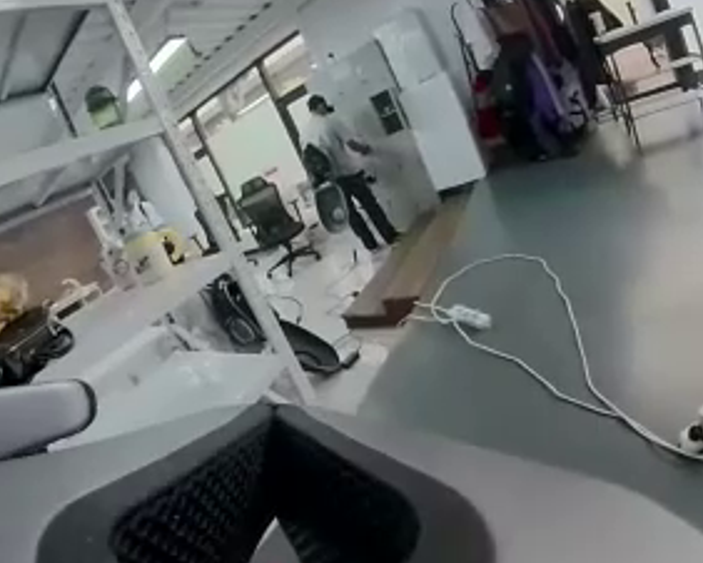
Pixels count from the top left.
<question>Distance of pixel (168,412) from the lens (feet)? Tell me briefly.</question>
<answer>The camera is separated from pixel (168,412) by 3.4 feet.</answer>
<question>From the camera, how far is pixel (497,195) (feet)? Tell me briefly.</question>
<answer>Pixel (497,195) has a depth from the camera of 9.2 feet.</answer>
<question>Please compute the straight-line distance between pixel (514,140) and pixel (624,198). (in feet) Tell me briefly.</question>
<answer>The estimated distance from pixel (624,198) to pixel (514,140) is 5.3 feet.</answer>
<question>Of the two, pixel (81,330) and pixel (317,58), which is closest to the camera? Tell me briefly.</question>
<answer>Looking at pixel (81,330) and pixel (317,58), what sits nearer the lens is pixel (81,330).</answer>
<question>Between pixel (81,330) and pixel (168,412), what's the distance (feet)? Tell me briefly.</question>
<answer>The Euclidean distance from pixel (81,330) to pixel (168,412) measures 1.2 feet.</answer>
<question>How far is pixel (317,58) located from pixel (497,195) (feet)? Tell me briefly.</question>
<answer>The straight-line distance between pixel (317,58) and pixel (497,195) is 8.9 feet.</answer>
